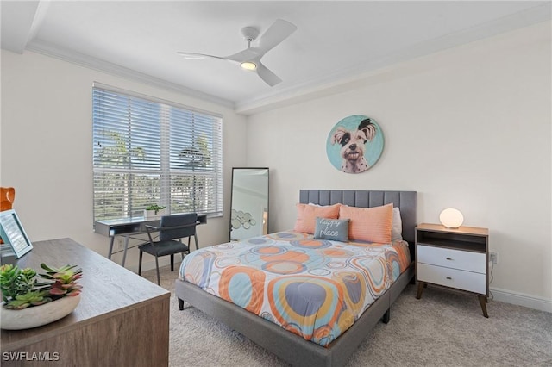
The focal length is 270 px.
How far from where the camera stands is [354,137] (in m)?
3.73

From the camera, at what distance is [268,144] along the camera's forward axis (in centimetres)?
481

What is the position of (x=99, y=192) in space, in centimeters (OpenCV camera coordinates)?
(-217, 11, 329)

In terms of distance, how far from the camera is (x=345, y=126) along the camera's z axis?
3.80 metres

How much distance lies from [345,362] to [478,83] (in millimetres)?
3063

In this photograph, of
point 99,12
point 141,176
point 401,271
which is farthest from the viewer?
point 141,176

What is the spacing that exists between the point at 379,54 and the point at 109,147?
3.45 m

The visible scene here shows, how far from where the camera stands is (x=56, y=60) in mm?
2930

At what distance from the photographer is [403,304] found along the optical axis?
8.83 feet

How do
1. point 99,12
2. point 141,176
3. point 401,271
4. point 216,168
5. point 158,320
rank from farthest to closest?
point 216,168 → point 141,176 → point 401,271 → point 99,12 → point 158,320

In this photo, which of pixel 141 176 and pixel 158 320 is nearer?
pixel 158 320

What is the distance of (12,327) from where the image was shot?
0.76 meters

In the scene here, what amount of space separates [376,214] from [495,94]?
5.73 feet

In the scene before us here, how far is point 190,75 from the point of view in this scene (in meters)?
3.62

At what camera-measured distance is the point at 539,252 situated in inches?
101

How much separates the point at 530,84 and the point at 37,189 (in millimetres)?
5118

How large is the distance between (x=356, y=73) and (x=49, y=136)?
11.8ft

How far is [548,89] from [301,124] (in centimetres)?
283

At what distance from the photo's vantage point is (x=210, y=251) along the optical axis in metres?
2.52

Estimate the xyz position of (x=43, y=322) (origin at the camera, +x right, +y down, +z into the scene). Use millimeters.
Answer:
(-693, 416, 797)

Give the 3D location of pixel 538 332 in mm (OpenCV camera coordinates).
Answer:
(2142, 1213, 2180)

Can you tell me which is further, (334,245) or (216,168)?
(216,168)
